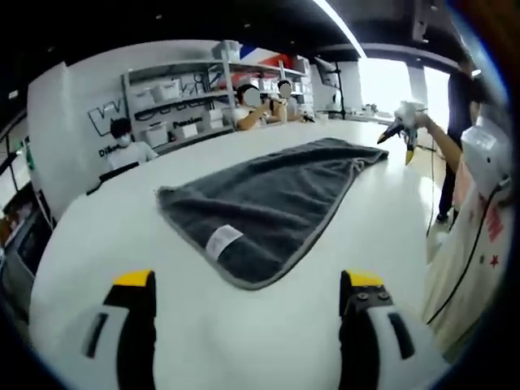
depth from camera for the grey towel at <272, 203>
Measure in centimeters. Depth: 28.3 cm.
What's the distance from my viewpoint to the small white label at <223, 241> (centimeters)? 21.2 cm from the camera.
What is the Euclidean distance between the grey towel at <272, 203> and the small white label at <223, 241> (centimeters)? About 11.0 cm, straight-line.
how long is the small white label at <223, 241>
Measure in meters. My estimate is 0.050 m.
